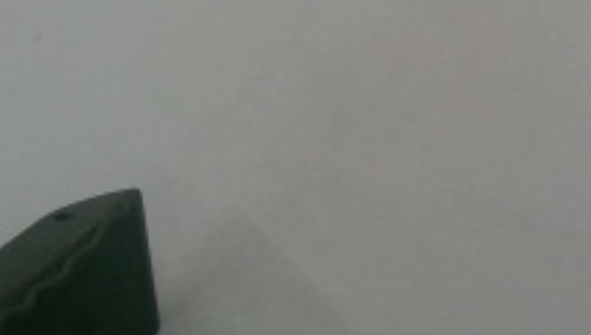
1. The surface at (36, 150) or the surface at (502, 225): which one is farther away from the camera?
surface at (36, 150)
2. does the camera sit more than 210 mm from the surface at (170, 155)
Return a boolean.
False
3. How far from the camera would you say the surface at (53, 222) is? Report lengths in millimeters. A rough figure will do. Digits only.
80
